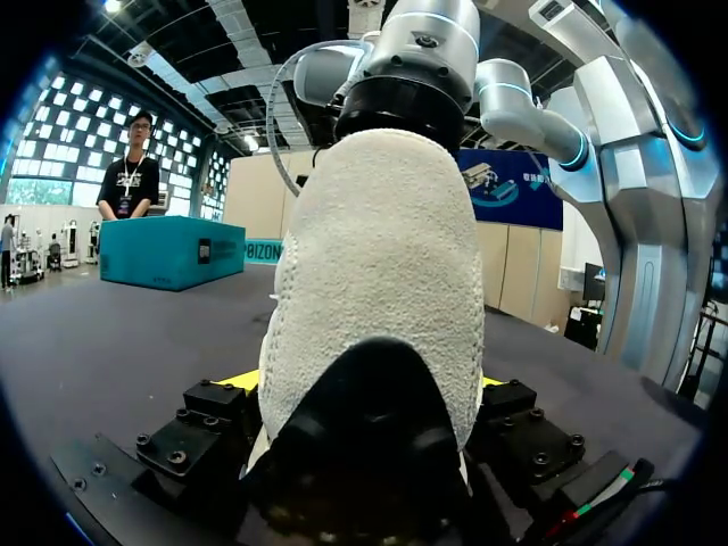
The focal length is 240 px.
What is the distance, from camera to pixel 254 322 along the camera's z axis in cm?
26.7

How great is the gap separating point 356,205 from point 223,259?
60.1 cm

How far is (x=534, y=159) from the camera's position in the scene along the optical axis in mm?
1396

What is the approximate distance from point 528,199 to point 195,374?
2.097m

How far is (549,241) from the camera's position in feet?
6.723

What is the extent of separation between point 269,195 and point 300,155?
0.552 metres

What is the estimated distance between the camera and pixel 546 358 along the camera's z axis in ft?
0.654

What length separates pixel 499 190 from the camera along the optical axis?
5.287 ft

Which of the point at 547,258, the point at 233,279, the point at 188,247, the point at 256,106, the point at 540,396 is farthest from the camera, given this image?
the point at 256,106

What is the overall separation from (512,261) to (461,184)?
2600mm

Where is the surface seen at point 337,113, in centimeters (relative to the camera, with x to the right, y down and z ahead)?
(-2.0, -13.4, 16.1)

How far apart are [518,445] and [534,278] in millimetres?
2809

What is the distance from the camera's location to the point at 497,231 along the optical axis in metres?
2.127

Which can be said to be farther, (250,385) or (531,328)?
(531,328)

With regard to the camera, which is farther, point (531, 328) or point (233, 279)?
point (233, 279)

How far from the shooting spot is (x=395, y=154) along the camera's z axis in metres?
0.063

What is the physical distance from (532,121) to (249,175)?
8.942 ft

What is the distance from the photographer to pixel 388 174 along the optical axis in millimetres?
61

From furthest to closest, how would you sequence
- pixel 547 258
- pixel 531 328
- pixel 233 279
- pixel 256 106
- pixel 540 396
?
pixel 256 106 > pixel 547 258 > pixel 233 279 > pixel 531 328 > pixel 540 396

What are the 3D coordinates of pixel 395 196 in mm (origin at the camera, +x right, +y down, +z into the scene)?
(9, -22, 60)

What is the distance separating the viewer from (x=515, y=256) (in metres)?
2.145

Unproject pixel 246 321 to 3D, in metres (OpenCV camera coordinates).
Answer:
(-0.141, 0.052, 0.267)

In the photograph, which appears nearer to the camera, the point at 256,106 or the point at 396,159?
the point at 396,159
